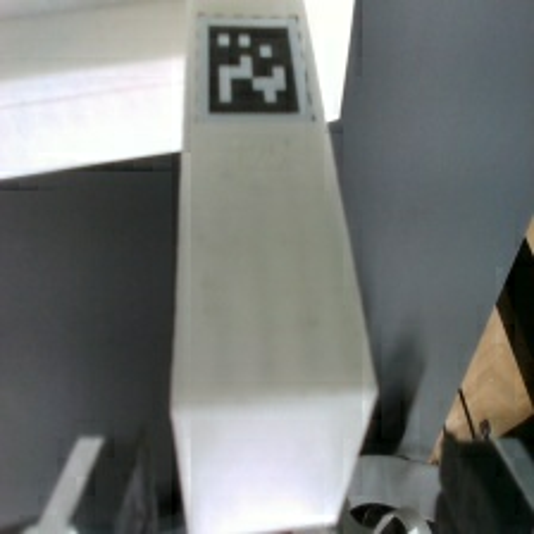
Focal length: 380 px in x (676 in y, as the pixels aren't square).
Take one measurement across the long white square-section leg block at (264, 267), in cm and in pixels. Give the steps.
Real size ≈ 3.1 cm
Edges: (179, 267), (354, 267)
Apparent size = 354 - 179 = 175 px
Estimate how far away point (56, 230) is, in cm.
21.7
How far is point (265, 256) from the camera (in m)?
0.067
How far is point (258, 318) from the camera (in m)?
0.063
